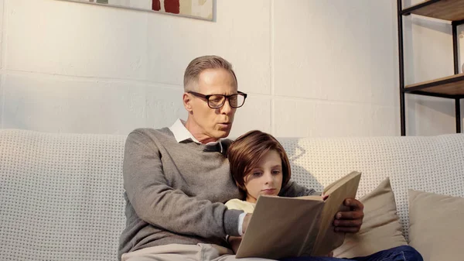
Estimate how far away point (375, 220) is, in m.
1.904
